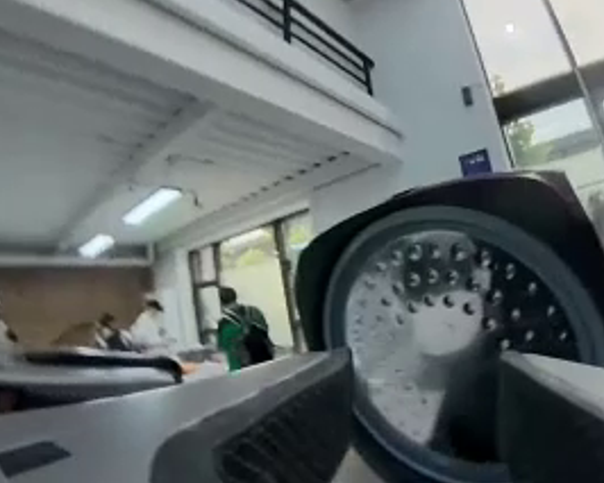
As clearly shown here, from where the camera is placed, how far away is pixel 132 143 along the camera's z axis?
3068 millimetres

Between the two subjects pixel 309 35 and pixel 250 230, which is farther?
pixel 250 230

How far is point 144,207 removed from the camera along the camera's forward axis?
3721 mm

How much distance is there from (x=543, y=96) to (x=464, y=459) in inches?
137.56

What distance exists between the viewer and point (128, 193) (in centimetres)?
363.9

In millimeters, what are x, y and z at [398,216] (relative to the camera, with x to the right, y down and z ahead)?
(68, -17, 241)

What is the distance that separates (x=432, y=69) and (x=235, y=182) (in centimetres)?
271.2

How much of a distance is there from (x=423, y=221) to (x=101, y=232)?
5.439 meters

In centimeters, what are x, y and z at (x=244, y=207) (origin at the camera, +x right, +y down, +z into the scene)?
(-83.1, -47.4, 508.2)

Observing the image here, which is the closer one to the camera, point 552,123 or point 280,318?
point 552,123

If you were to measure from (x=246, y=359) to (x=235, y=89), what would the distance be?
7.283ft

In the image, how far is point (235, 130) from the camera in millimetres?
3008

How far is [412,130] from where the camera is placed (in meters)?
3.305

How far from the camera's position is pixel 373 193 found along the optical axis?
362.7 centimetres

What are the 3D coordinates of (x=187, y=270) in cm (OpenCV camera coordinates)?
(-199.7, 52.4, 627.1)

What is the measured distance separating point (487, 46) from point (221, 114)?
9.113 feet

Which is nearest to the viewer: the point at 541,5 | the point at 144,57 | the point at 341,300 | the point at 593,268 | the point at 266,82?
the point at 593,268

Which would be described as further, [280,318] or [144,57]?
[280,318]

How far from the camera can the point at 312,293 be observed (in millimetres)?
313

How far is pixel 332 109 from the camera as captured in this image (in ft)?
8.505

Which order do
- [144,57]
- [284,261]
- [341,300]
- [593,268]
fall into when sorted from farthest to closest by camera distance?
[284,261]
[144,57]
[341,300]
[593,268]

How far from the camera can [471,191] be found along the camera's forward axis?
0.630 ft

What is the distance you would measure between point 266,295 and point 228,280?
0.932 m
